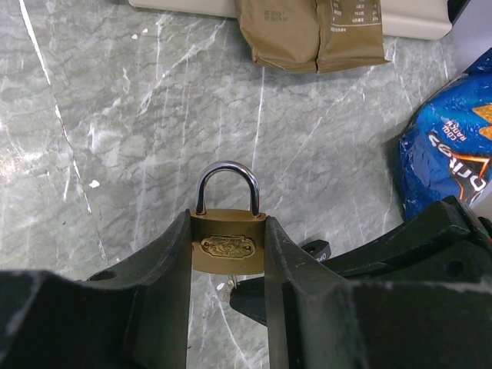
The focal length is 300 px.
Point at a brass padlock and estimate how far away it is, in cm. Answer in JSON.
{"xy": [227, 236], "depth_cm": 14.3}
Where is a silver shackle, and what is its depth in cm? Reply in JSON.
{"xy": [217, 167], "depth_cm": 13.8}
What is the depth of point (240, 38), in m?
0.289
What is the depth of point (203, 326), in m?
0.273
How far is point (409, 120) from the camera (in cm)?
43.6
